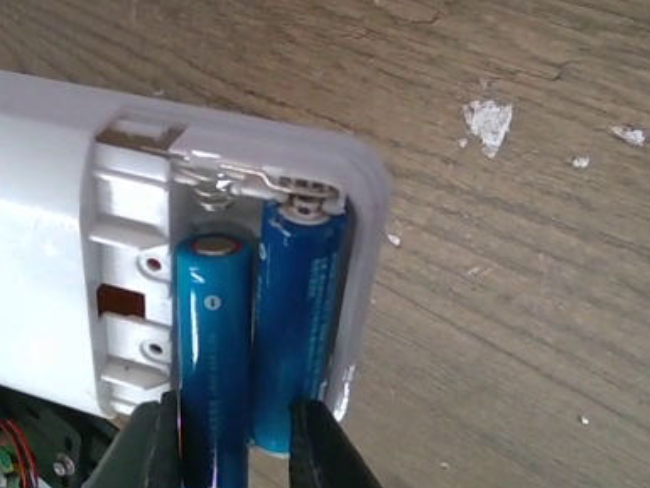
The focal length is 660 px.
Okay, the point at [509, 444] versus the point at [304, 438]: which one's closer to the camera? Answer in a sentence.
The closer one is the point at [304, 438].

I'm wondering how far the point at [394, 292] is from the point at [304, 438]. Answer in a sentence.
It's about 7.7 inches.

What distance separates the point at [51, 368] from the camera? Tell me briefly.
Somewhere near 3.8 inches.

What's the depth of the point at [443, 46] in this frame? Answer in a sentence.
I'd estimate 9.0 inches.

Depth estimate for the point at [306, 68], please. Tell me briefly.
About 10.0 inches.

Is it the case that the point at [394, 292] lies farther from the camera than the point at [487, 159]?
Yes.

